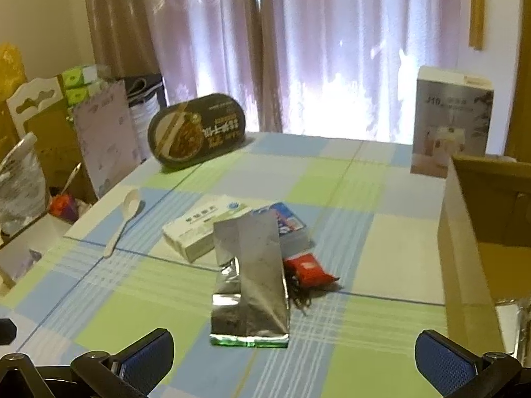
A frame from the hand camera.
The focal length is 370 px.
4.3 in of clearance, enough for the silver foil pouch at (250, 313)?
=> Yes
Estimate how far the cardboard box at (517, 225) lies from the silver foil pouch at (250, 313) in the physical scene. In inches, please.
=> 14.8 in
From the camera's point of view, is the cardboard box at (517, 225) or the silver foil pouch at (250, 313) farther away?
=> The cardboard box
